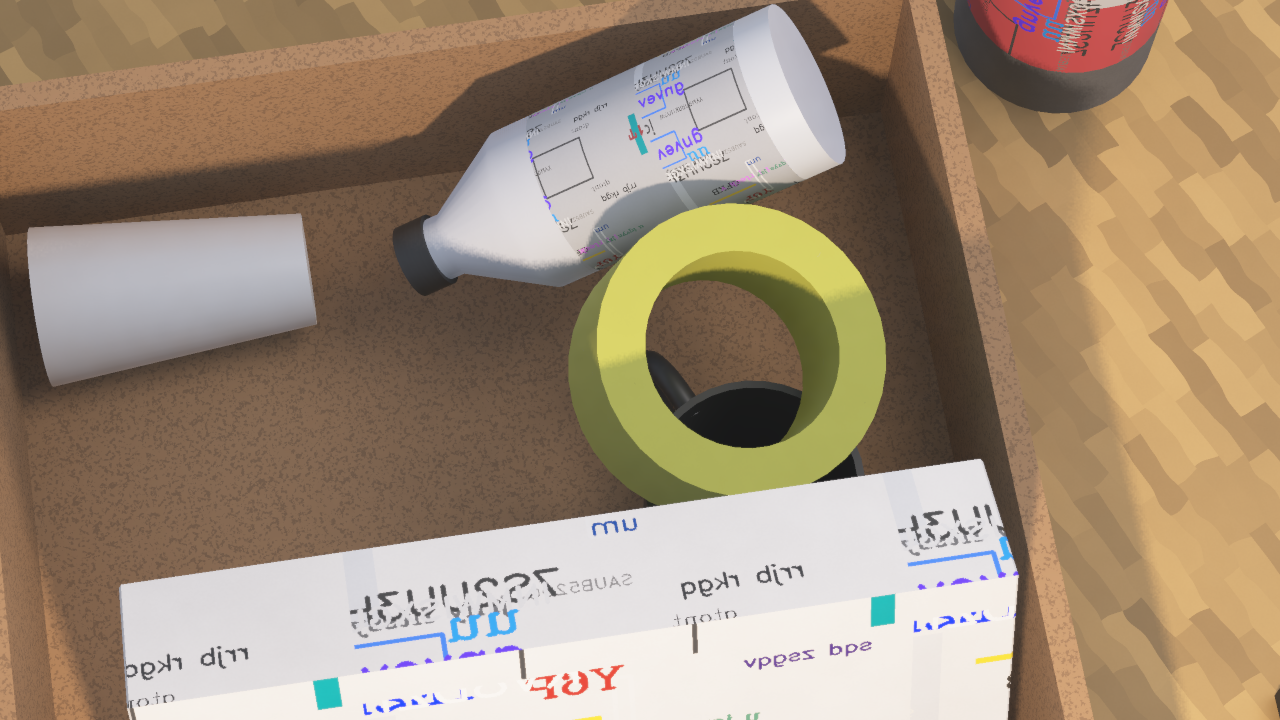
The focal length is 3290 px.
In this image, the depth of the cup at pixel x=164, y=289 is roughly 1.33 meters.
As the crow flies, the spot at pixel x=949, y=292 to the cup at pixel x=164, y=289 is 0.32 meters.
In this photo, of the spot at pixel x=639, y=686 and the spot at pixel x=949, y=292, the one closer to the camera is the spot at pixel x=639, y=686.
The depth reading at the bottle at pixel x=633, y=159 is 1.26 meters.
